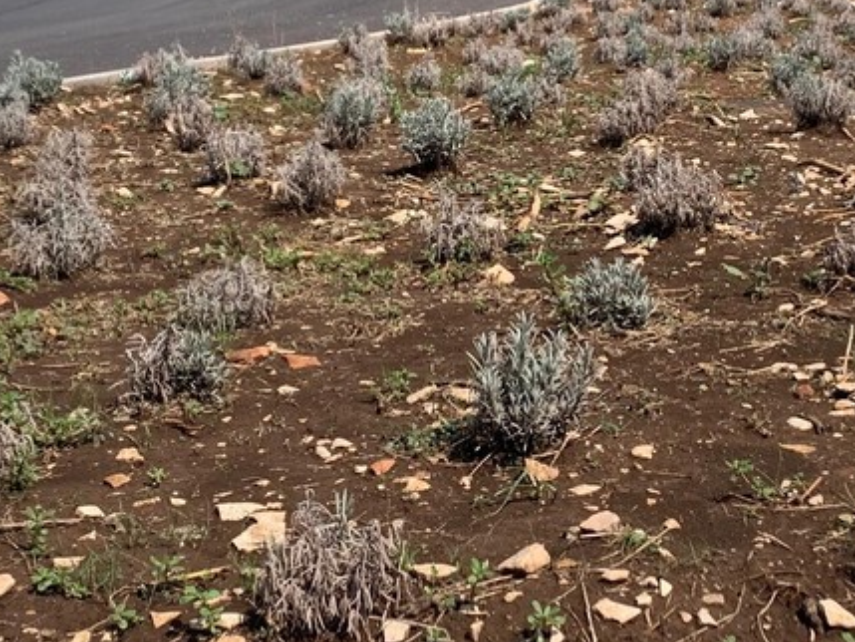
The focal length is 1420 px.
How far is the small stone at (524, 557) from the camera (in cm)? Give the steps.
Endpoints: (498, 572), (547, 549)
Real size ≈ 13.2 cm
Size in the image = √((547 - 498)² + (572 - 549)²) = 54 px
Distance from the camera = focal length × real size / size in the image = 1420 × 13.2 / 54 = 347.1 cm
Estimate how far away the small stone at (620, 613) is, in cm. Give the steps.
Endpoints: (593, 605), (637, 618)
Real size ≈ 10.7 cm
Size in the image = √((637 - 593)² + (618 - 605)²) = 46 px
Distance from the camera = focal length × real size / size in the image = 1420 × 10.7 / 46 = 330.3 cm
